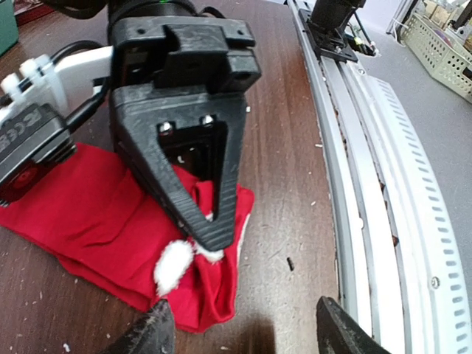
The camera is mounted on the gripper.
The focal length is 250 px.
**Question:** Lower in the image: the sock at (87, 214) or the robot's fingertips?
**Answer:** the robot's fingertips

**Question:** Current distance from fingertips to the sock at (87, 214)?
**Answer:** 0.106 m

